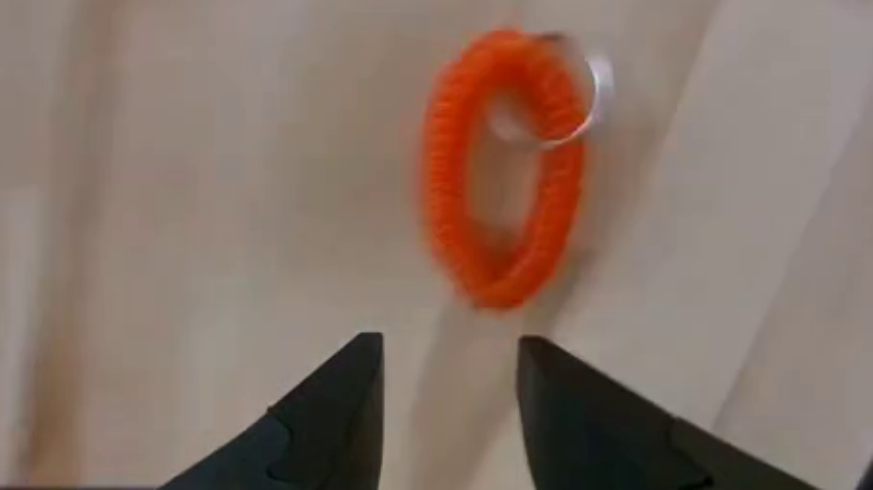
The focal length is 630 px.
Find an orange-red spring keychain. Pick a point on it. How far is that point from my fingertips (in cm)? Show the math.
Where the fingertips would meet: pixel (462, 368), depth: about 11.0 cm
Orange-red spring keychain: pixel (508, 62), depth: about 13.1 cm
Forward = object depth - fingertip depth = 13.1 - 11.0 = 2.1 cm
Right of the fingertips: about 1.2 cm
Down from the fingertips: about -6.1 cm
Distance = sqrt(forward^2 + right^2 + down^2) = sqrt(2.1^2 + 1.2^2 + (-6.1)^2) = 6.6 cm
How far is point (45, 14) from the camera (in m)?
0.13
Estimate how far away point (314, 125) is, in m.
0.14
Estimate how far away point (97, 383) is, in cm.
15.5
